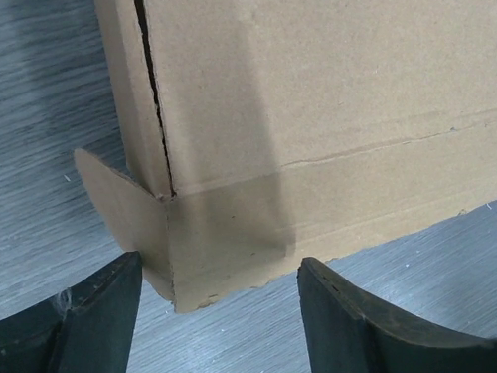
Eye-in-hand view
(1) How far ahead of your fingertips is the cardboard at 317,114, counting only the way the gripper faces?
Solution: Approx. 0.025 meters
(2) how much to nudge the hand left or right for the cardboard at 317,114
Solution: Right 0.034 meters
